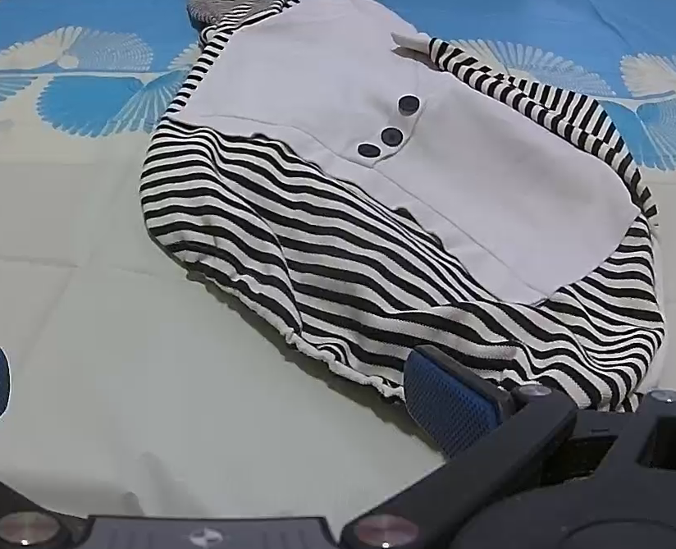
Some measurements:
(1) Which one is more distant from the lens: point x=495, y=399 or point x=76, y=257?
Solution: point x=76, y=257
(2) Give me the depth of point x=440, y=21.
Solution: around 856 millimetres
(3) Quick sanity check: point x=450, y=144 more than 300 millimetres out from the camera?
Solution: yes
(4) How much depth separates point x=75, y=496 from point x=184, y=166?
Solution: around 192 millimetres
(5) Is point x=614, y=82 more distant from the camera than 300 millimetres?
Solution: yes
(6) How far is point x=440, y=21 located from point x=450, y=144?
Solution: around 408 millimetres
